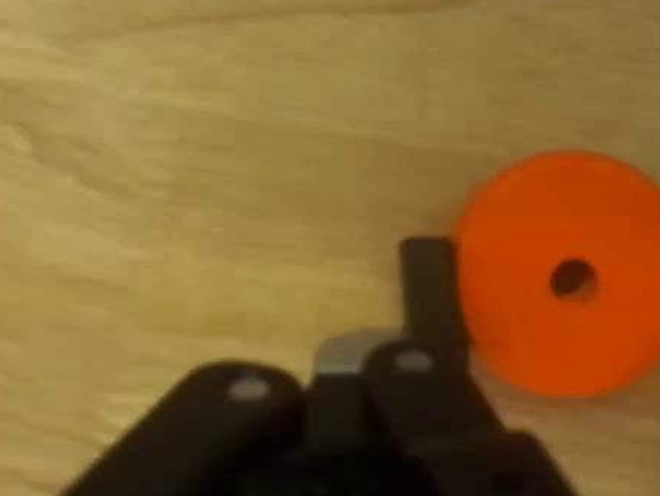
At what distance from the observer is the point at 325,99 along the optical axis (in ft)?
0.58

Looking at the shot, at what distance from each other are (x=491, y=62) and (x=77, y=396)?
0.09 meters

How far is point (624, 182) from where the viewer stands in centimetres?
16.2

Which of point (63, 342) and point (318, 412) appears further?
point (63, 342)

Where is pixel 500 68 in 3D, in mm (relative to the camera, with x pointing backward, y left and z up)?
(-177, -28, 29)

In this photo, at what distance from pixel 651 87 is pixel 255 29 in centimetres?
6.6

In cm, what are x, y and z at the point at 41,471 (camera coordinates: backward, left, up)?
(-17.9, 4.6, -3.5)

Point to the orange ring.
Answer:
(515, 300)

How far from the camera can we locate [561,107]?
0.586 ft

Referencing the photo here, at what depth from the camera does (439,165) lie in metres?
0.18

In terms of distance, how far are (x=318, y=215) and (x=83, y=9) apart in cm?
4.9

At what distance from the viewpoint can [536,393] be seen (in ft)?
0.60

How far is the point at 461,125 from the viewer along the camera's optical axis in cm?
17.8

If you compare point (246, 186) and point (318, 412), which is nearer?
point (318, 412)

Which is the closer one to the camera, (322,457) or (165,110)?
(322,457)

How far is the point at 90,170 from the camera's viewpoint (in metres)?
0.17

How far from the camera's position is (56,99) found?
6.85 inches
